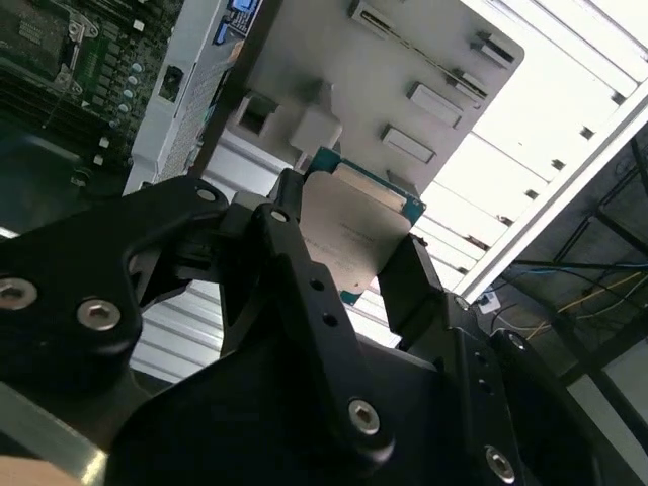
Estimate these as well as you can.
Is the slatted metal worktop at [527, 152] at a shallower depth than the cpu at [354, 228]? Reply YES or NO. NO
Looking at this photo, what's the depth of the grey holder tray at [405, 61]? 14.6 in
How far does the camera sit from the spot at [471, 96]? 14.3 in
